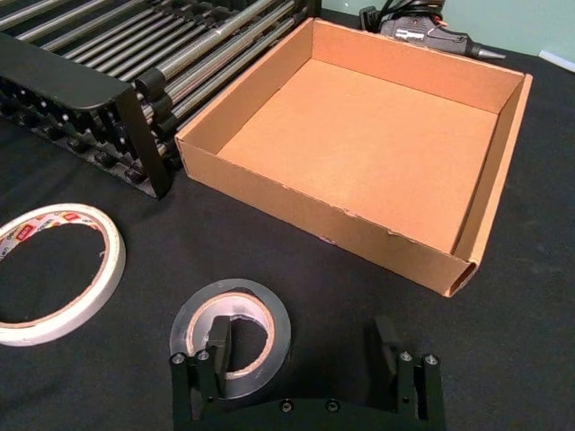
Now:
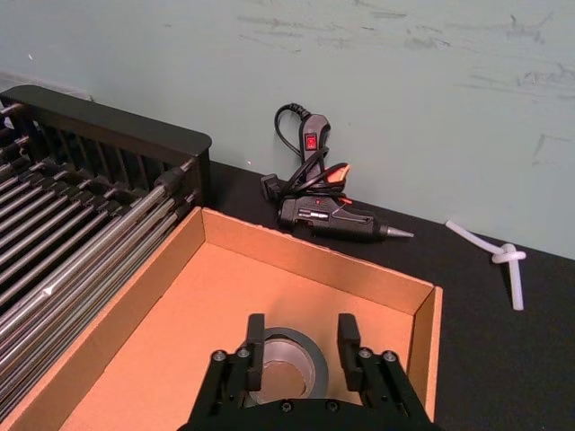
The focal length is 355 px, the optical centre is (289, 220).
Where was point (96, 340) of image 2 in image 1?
[242, 93]
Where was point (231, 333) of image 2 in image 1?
[338, 114]
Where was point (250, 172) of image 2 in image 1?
[346, 14]
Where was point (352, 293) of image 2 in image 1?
[443, 96]
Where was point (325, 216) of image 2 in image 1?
[421, 36]
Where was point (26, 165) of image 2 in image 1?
[158, 2]
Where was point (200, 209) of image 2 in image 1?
[312, 20]
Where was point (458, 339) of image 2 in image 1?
[539, 133]
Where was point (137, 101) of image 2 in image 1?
out of view
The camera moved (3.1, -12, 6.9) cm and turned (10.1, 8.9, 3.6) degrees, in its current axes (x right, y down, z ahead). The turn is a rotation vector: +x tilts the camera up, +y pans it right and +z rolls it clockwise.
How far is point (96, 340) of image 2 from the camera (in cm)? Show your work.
In image 1: (242, 93)
Lens distortion: small
Corrected for the turn = (242, 93) rotated by (-10.1, -8.9, -3.6) degrees = (182, 162)
Shift in y = 162 - 340 = -178 px
Pixels from centre = 162 - 220 = -58 px
Depth = (focal length × move down - pixels from centre × move ahead) / shift = (355 × (-12) - (-58) × 6.9) / (-178) = (-4260 - (-400.2)) / (-178) = -3859.8 / (-178) = 21.7 cm
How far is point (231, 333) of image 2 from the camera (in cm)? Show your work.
In image 1: (338, 114)
Lens distortion: small
Corrected for the turn = (338, 114) rotated by (-10.1, -8.9, -3.6) degrees = (277, 179)
Shift in y = 179 - 333 = -154 px
Pixels from centre = 179 - 220 = -41 px
Depth = (focal length × move down - pixels from centre × move ahead) / shift = (355 × (-12) - (-41) × 6.9) / (-154) = (-4260 - (-282.9)) / (-154) = -3977.1 / (-154) = 25.8 cm
